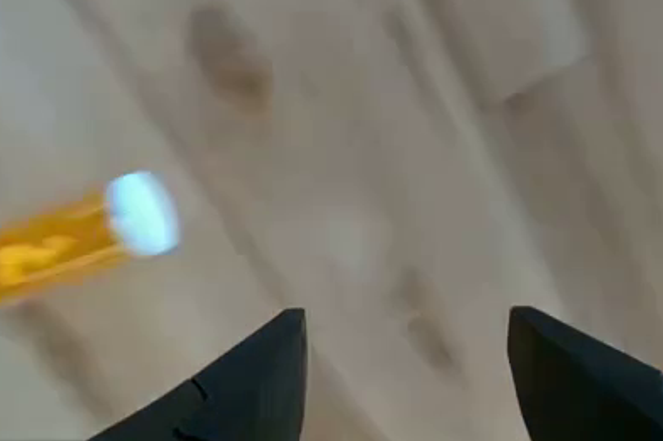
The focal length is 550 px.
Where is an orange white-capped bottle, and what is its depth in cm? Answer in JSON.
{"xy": [119, 225], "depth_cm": 17.5}
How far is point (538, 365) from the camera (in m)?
0.092
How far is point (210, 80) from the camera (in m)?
0.175
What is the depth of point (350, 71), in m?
0.179
